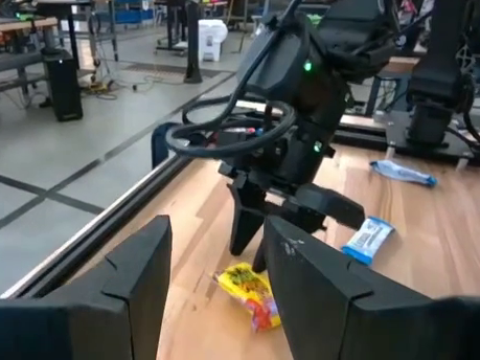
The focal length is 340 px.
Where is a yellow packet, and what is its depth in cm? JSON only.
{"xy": [245, 285], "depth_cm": 31.3}
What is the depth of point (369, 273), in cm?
6.7
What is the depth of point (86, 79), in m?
4.40
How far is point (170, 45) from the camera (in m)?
5.76
